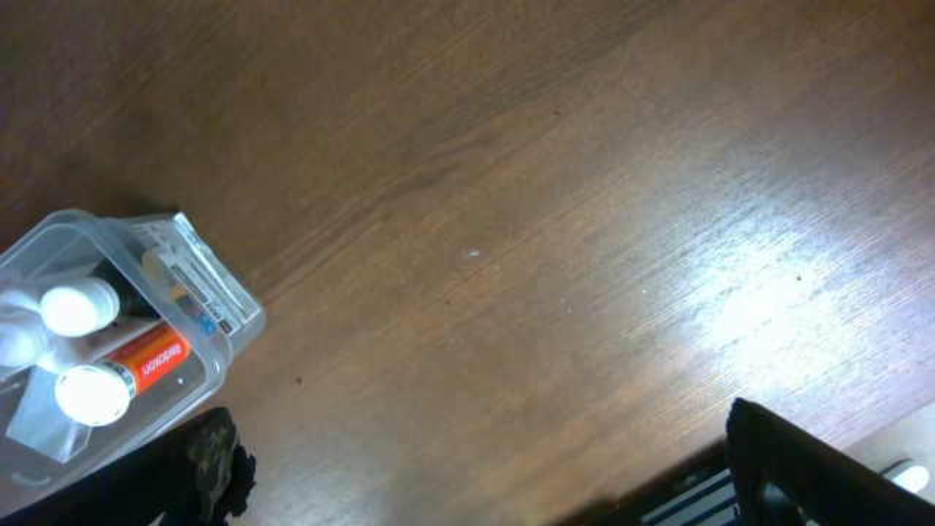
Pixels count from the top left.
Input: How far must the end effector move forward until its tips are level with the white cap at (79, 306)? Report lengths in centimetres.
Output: 15cm
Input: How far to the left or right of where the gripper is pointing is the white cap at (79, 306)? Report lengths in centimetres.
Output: 21cm left
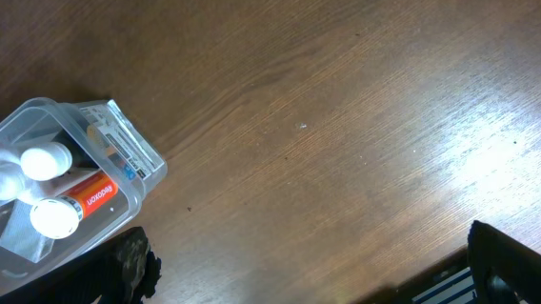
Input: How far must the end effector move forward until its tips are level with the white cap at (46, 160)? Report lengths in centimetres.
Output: 15cm
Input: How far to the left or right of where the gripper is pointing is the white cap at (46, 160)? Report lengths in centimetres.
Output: 21cm left
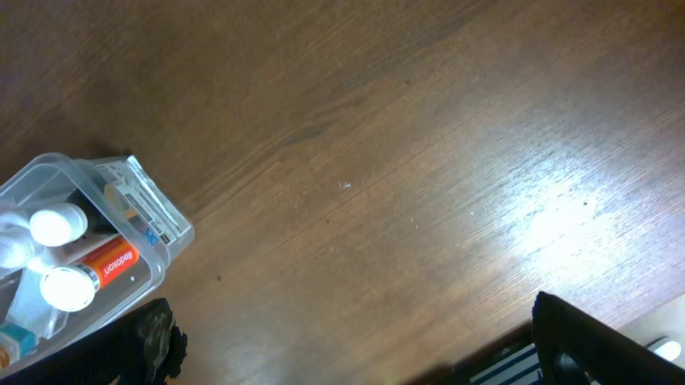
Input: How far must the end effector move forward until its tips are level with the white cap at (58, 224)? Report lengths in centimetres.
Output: 15cm
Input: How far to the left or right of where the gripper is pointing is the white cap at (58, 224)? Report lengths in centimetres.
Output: 21cm left
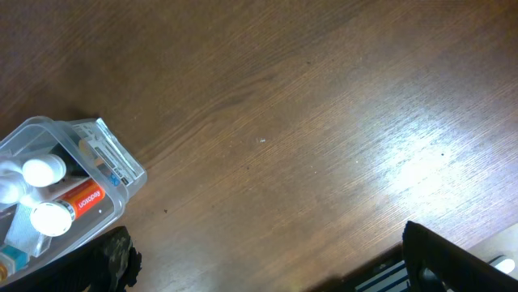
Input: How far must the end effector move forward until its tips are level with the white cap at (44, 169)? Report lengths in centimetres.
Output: 15cm
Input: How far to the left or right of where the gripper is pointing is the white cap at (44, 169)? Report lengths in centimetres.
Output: 21cm left
